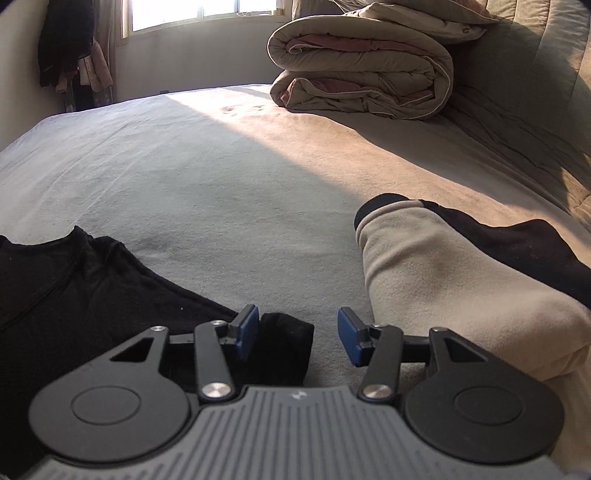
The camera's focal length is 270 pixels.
Compute the depth of pixel 146,61 in camera coordinates. (Unit: centimeters) Digits only. Answer: 148
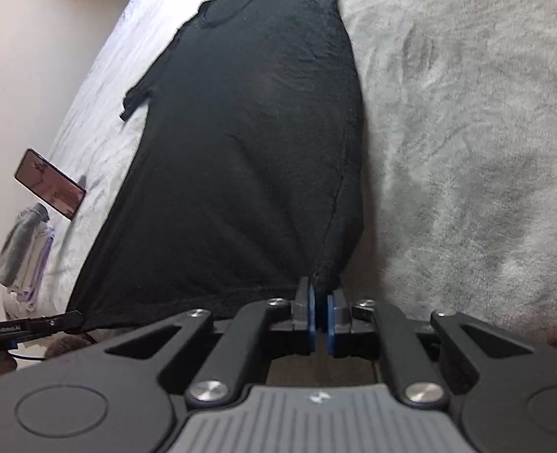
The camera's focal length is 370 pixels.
Compute the depth of pixel 496,246 in camera coordinates. (Unit: centimeters) Digits only. Answer: 15
